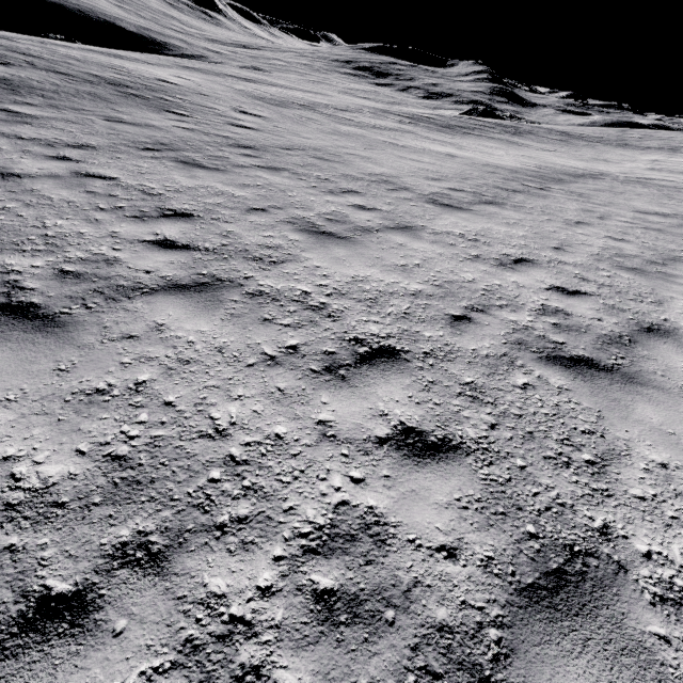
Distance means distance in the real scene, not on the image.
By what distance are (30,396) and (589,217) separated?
38.7ft

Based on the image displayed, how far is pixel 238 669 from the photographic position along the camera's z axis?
1561 millimetres

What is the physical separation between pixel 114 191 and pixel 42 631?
20.2 feet

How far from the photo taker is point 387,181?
929cm

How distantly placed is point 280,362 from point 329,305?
3.69 feet

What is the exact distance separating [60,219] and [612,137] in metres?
54.7

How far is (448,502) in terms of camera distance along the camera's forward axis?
2342 millimetres

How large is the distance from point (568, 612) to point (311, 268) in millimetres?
4144

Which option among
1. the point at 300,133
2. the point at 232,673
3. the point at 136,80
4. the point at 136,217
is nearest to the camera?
the point at 232,673

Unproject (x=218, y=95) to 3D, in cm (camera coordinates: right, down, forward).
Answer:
(-596, -1190, 1652)

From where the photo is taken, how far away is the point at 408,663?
1.66 m

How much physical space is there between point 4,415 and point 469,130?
31673 millimetres

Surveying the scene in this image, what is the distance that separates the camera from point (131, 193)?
5.76 m

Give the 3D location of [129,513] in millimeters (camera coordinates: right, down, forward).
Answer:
(-1240, 1009, 1999)

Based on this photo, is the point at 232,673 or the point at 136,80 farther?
the point at 136,80

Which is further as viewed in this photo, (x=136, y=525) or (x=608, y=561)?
(x=608, y=561)

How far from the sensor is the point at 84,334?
3.10 metres

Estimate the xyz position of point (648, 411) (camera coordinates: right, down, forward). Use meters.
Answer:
(2.97, 0.68, 3.31)

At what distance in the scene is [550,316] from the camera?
4.53m

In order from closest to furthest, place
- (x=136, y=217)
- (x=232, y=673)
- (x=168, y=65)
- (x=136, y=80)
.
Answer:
(x=232, y=673), (x=136, y=217), (x=136, y=80), (x=168, y=65)

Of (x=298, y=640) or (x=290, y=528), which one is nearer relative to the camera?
(x=298, y=640)

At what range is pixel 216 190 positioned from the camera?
21.5 ft

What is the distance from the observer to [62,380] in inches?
105
